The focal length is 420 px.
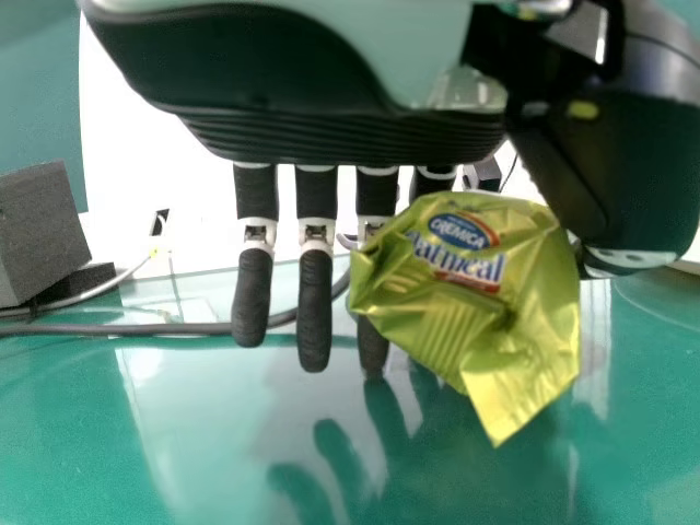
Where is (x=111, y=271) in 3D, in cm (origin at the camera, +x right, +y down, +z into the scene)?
(-26.2, 2.3, 40.1)

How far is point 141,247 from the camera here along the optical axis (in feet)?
1.577

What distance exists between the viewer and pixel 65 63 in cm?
54.4

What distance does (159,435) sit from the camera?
0.122 meters

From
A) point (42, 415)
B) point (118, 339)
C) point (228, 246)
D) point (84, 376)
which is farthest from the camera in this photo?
point (228, 246)

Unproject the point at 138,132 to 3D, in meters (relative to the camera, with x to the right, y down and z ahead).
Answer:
(-0.322, -0.172, 0.553)

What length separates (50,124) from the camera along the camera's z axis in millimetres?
551

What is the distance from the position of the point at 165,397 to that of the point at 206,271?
0.329 metres

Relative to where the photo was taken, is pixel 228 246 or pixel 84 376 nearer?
pixel 84 376

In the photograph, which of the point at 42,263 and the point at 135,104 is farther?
the point at 135,104

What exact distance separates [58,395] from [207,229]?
368mm

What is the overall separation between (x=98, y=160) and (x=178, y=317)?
17.23 inches

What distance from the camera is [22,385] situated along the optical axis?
0.151 m

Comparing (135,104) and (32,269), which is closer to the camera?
(32,269)

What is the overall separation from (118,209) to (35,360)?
1.355 ft

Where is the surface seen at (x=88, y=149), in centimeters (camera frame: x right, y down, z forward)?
(-41.2, -15.4, 55.3)

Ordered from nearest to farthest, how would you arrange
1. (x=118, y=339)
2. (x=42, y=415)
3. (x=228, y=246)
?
1. (x=42, y=415)
2. (x=118, y=339)
3. (x=228, y=246)

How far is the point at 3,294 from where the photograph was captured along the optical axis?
0.846 ft

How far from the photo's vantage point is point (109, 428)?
0.411 ft

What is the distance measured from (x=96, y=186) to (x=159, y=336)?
1.533 feet

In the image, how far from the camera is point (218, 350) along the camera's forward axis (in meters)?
0.189

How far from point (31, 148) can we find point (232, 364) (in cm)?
64.8

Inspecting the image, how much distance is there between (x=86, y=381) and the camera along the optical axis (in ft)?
0.519
